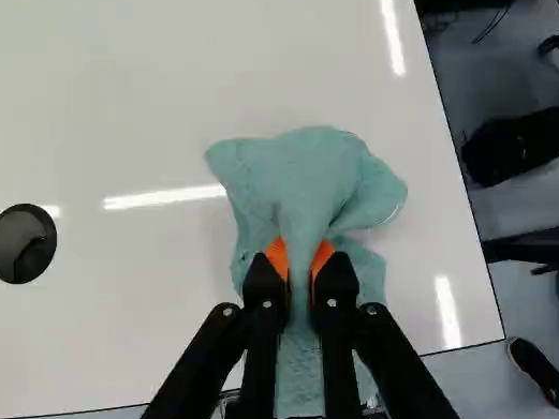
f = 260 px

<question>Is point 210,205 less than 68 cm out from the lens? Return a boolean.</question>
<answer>true</answer>
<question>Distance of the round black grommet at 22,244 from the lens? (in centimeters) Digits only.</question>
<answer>30.3</answer>
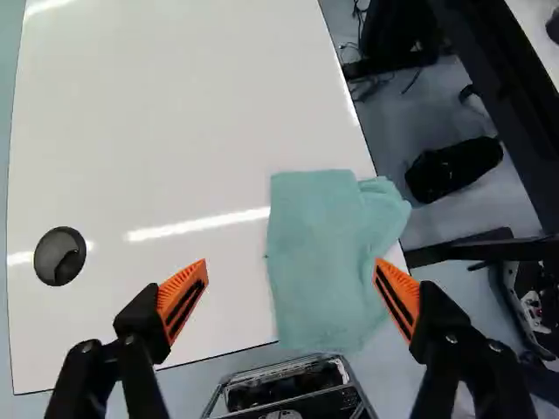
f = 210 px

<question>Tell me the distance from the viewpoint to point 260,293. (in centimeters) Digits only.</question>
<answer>29.6</answer>
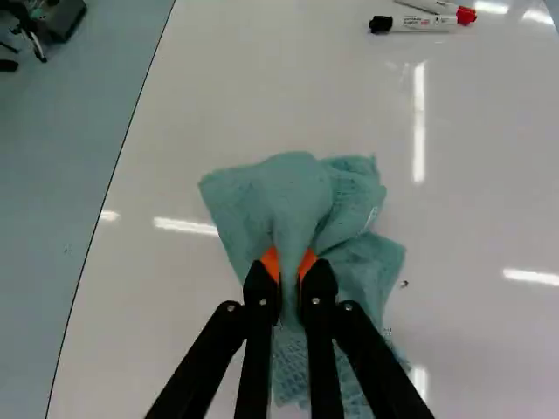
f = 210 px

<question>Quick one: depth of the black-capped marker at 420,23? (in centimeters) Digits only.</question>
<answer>27.9</answer>
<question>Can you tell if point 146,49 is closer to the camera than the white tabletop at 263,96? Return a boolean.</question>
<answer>false</answer>
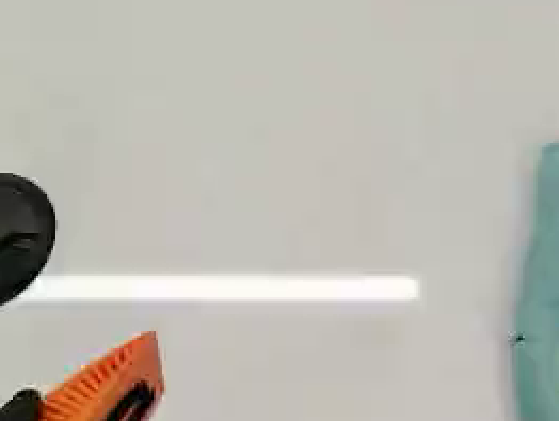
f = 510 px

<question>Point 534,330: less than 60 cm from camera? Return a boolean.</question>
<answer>true</answer>
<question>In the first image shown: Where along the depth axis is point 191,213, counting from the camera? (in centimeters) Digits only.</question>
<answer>29.2</answer>
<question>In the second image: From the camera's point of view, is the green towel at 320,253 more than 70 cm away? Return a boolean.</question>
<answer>false</answer>
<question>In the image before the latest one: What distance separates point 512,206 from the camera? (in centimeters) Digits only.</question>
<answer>22.4</answer>
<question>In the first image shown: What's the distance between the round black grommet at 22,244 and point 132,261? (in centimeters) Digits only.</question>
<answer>13.1</answer>
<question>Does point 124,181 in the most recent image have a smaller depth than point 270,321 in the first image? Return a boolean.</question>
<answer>false</answer>
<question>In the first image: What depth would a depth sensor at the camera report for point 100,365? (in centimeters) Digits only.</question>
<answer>28.4</answer>
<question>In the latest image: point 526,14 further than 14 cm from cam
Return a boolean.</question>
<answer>true</answer>
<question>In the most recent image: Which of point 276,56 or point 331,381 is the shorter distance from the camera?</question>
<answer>point 331,381</answer>
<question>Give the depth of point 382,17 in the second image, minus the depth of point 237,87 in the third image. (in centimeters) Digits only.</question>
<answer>75.1</answer>
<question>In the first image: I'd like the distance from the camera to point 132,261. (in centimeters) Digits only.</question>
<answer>29.2</answer>
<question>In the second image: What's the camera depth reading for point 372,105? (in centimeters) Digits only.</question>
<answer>121.4</answer>
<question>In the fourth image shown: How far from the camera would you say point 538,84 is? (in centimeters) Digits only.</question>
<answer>31.9</answer>
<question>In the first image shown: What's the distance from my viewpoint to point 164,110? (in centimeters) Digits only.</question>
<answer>30.6</answer>
